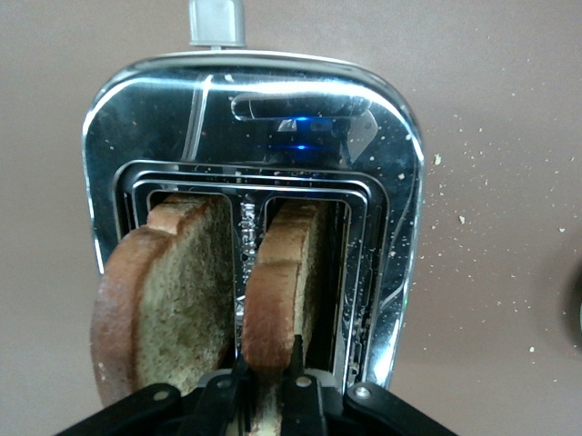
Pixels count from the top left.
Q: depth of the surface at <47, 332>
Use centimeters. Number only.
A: 41.8
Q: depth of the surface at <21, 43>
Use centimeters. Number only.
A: 30.0
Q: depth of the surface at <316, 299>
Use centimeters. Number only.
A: 18.3
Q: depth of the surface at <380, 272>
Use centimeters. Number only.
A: 16.1
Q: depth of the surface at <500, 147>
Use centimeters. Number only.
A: 31.4
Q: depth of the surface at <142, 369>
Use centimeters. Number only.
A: 13.0
